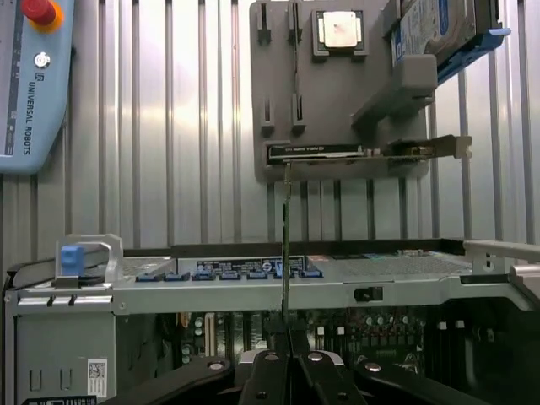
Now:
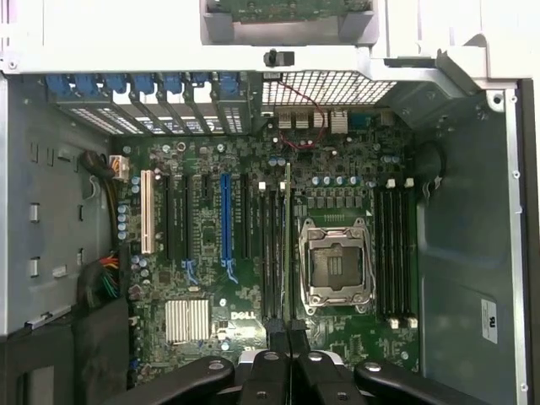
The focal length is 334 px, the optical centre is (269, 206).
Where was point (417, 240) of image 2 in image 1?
[465, 373]
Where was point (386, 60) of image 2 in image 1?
[462, 277]
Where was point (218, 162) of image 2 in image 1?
hidden
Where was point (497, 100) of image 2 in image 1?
out of view
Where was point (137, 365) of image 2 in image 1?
out of view
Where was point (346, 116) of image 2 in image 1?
hidden
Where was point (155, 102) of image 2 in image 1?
hidden
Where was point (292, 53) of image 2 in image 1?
[380, 288]
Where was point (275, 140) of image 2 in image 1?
hidden
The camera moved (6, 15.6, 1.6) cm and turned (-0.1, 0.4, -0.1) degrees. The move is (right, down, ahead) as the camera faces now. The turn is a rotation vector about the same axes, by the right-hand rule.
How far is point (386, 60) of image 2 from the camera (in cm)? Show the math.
Same point in image 1: (462, 277)
Lens distortion: small
Without the rotation = (462, 277) rotated by (0.1, -0.4, 0.1) degrees = (459, 276)
Parallax in y = 276 - 60 = 216 px
Pixels from centre = 276 - 206 = 70 px
Depth = (focal length · move down - pixels from centre · move ahead) / parallax = (334 · 15.6 - 70 · 1.6) / 216 = (5210.4 - 112) / 216 = 5098.4 / 216 = 23.6 cm
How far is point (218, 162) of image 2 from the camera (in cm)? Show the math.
Same point in image 1: hidden, so can't triangulate
Depth by eye ≈ 36.0 cm
